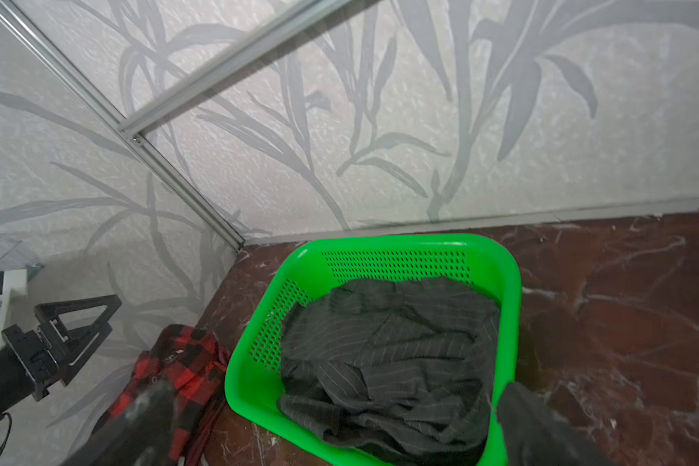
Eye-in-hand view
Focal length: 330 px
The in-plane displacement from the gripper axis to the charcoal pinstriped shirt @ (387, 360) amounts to 72 millimetres right and 249 millimetres down.
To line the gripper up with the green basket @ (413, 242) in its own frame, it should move 118 millimetres right and 155 millimetres down.
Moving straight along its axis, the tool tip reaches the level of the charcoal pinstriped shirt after 220 millimetres.
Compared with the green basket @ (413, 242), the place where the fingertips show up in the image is lower.
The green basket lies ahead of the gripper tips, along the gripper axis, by 327 millimetres.
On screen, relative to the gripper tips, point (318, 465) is lower.
